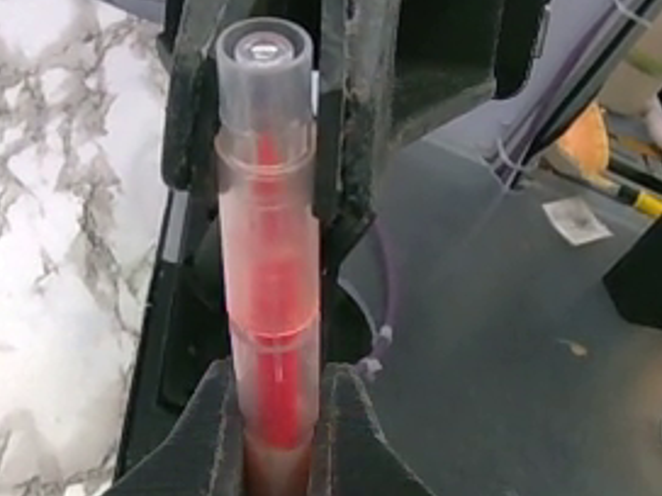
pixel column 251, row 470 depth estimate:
0.113m
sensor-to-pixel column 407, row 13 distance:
0.148m
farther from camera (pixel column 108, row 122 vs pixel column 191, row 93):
pixel column 108, row 122
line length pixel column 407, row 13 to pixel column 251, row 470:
0.075m
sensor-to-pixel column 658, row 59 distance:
1.034m
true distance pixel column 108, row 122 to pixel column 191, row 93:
0.595m
